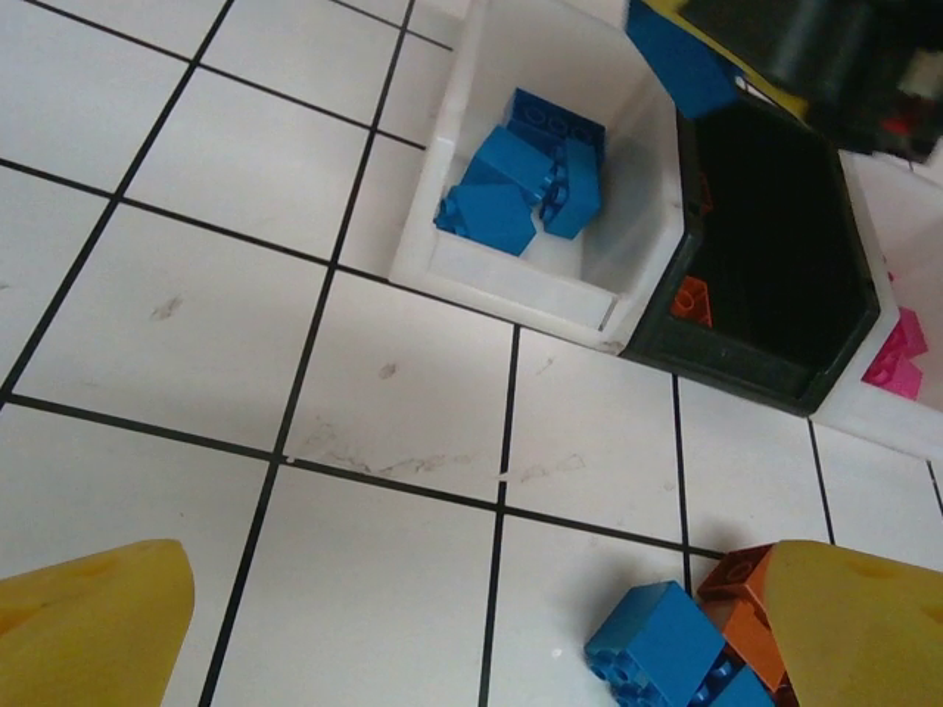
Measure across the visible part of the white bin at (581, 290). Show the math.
True size: about 12.1 cm
Edge pixels: (433, 131), (682, 206)
Size in pixels = sqrt((682 - 433)^2 + (206 - 131)^2) = 260 px
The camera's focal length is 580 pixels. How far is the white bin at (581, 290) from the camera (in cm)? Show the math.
Depth = focal length * true size / size in pixels = 580 * 12.1 / 260 = 27.0 cm
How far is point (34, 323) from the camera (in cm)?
22.6
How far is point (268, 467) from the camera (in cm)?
23.4
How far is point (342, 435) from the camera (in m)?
0.251
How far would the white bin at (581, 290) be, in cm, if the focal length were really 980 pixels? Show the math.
Depth = focal length * true size / size in pixels = 980 * 12.1 / 260 = 45.6 cm
